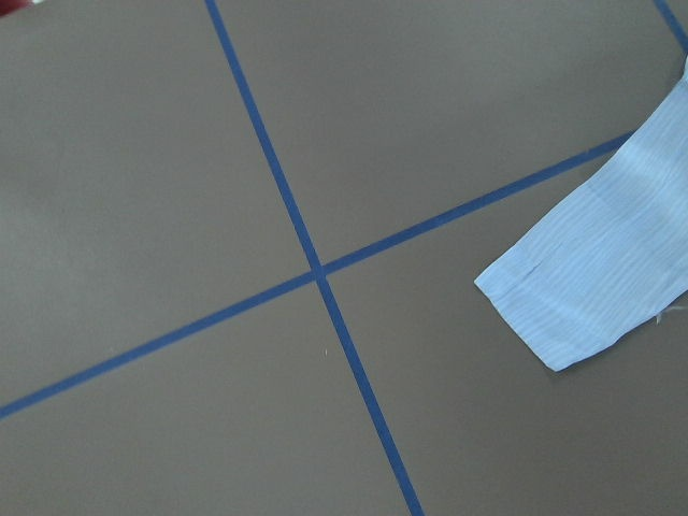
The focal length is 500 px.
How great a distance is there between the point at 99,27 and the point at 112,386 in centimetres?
37.4

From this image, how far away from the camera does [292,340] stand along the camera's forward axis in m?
0.447

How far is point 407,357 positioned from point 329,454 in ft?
0.347

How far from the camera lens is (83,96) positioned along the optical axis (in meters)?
0.515

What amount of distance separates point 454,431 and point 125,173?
0.392 m

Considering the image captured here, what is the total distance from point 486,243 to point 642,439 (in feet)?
0.669

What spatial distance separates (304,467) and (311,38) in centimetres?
40.9

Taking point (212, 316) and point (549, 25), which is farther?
point (549, 25)

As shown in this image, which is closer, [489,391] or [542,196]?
[489,391]

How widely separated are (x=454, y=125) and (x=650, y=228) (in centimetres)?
19.5

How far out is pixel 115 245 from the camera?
47.9 centimetres

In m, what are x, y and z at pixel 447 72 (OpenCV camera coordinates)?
(0.100, -0.183, 0.486)

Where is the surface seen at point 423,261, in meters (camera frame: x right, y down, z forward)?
(0.071, 0.001, 0.451)

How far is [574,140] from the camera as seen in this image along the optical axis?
1.513 feet

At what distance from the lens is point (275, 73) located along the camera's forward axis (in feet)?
1.645

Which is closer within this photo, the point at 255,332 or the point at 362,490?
the point at 362,490

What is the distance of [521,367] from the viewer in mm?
427

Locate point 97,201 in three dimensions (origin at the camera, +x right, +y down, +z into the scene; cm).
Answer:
(-24.2, -5.8, 49.0)

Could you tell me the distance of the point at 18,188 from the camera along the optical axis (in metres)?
0.500

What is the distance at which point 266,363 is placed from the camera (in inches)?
17.49

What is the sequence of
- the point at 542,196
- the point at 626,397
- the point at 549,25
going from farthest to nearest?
the point at 549,25, the point at 542,196, the point at 626,397

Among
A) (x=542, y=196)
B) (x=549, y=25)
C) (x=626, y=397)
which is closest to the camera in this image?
(x=626, y=397)

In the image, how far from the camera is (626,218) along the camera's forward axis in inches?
17.28
